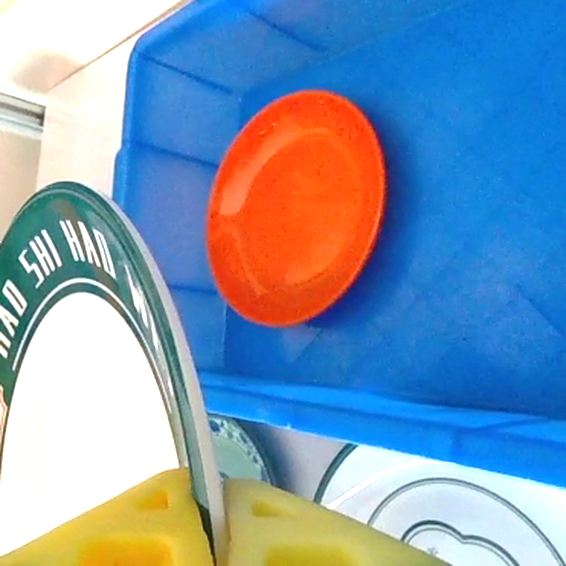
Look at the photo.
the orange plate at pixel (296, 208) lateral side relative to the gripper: Right
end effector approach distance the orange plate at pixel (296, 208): 0.306 m
